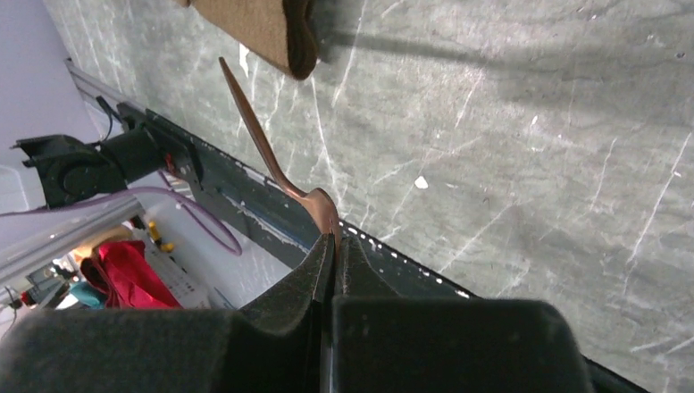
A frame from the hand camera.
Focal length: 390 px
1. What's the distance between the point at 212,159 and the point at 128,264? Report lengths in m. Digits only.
0.401
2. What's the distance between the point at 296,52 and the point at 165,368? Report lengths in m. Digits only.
0.215
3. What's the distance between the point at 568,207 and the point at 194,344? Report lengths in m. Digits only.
0.199
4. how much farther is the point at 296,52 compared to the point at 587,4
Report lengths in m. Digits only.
0.080
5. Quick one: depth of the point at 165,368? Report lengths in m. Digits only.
0.030
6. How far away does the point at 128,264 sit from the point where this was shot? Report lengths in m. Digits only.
0.721
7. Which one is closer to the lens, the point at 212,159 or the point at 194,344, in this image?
point at 194,344
